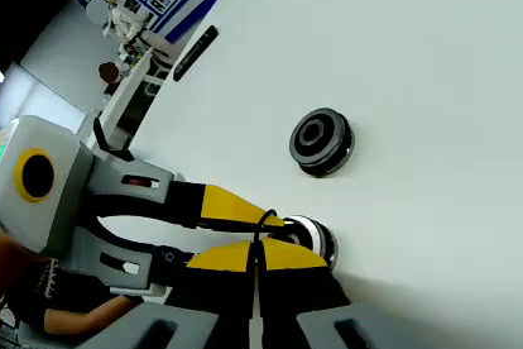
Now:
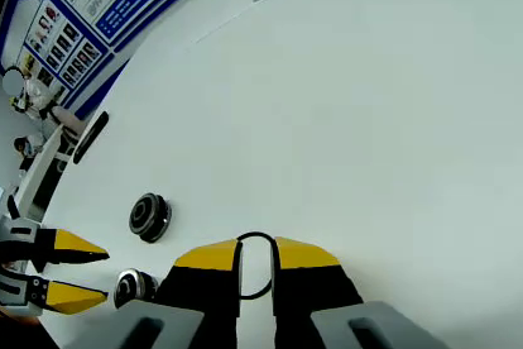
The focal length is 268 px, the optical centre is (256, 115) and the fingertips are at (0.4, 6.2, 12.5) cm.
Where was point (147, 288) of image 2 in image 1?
[327, 240]
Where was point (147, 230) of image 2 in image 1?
[325, 160]
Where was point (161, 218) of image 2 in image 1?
[344, 144]
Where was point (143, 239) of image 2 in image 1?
[308, 172]
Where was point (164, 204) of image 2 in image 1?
[348, 125]
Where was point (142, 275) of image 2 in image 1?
[317, 223]
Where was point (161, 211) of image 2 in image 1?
[345, 135]
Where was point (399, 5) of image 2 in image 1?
out of view
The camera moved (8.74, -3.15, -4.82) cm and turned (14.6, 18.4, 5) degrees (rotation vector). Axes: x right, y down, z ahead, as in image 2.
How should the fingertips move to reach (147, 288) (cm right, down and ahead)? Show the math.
Match in image 1: (327, 240)
Lens distortion: too large to triangulate
Depth ≈ 15.7 cm
Right of the camera ≈ -8.1 cm
Down from the camera ≈ 12.8 cm
Offset = (right, down, depth) - fingertips = (-8.1, 12.8, 15.7) - (0.4, 6.2, 12.5) = (-8.5, 6.6, 3.2) cm
Would closing now pinch that exact spot? no
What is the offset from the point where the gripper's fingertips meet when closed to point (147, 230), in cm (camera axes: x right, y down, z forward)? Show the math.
Match in image 1: (325, 160)
Lens distortion: too large to triangulate
Depth ≈ 19.8 cm
Right of the camera ≈ -9.2 cm
Down from the camera ≈ 9.7 cm
Offset = (right, down, depth) - fingertips = (-9.2, 9.7, 19.8) - (0.4, 6.2, 12.5) = (-9.6, 3.5, 7.3) cm
Would closing now pinch that exact spot? no
